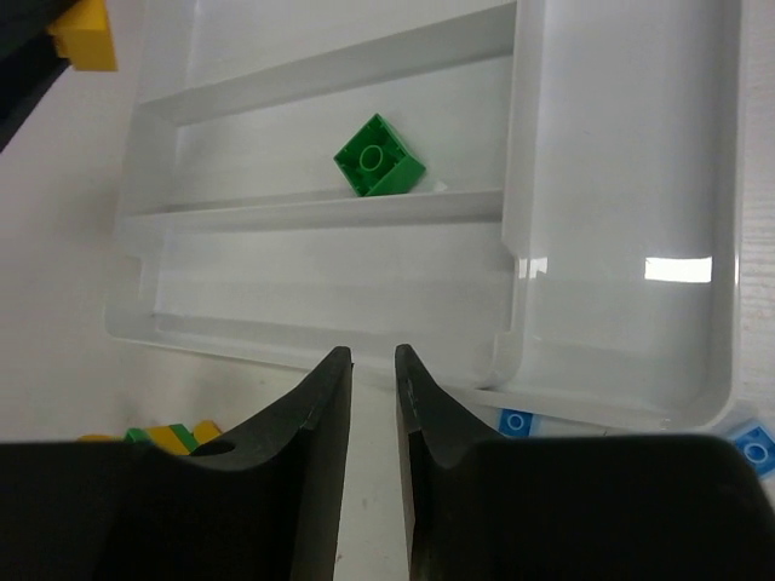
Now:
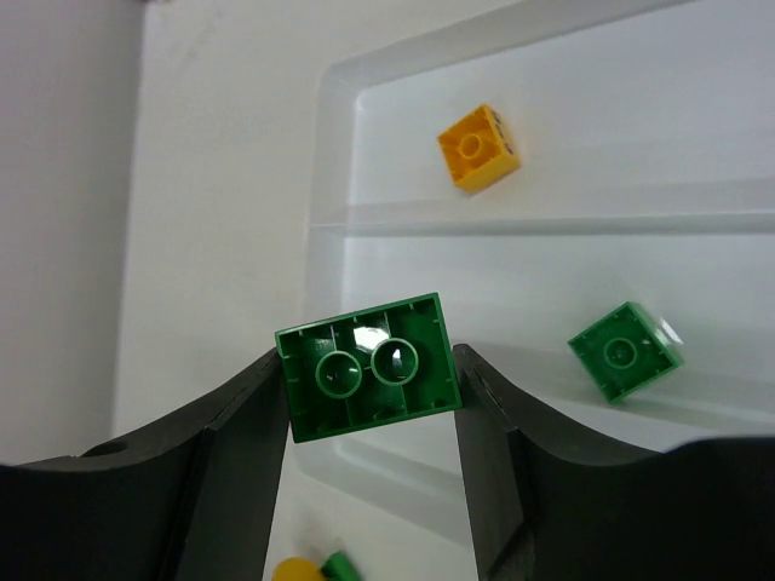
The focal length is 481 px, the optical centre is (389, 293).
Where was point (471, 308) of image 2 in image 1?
[276, 167]
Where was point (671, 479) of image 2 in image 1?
on the gripper
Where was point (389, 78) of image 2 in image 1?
out of view
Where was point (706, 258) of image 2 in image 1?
[445, 88]
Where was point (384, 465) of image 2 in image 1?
[197, 331]
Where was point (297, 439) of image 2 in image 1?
on the gripper
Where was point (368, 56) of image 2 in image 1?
out of view
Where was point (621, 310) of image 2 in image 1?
[372, 122]
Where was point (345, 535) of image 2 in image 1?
[159, 413]
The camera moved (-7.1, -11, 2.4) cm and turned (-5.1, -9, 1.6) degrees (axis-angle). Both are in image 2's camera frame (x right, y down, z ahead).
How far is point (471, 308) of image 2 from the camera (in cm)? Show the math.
Match in image 1: (276, 167)
Lens distortion: small
Without the rotation = (276, 167) rotated by (5.1, 9, -1.6) degrees = (348, 126)
Parallax in y = 126 - 308 = -182 px
Pixels from centre = 126 - 293 = -167 px
Depth = (focal length * move down - pixels from centre * move ahead) / parallax = (481 * (-11) - (-167) * 2.4) / (-182) = (-5291 - (-400.8)) / (-182) = -4890.2 / (-182) = 26.9 cm
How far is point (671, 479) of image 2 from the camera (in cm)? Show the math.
Match in image 1: it moves with the camera, so can't triangulate
Estimated depth ~ 4.0 cm
